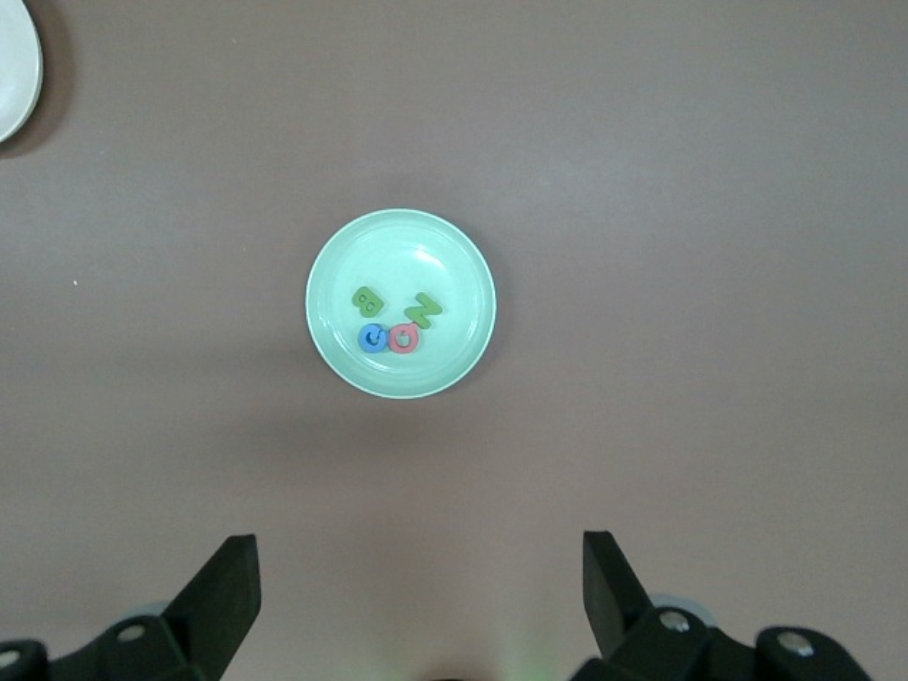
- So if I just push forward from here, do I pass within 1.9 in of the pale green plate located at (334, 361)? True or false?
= False
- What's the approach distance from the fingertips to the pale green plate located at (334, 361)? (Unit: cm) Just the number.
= 42.4
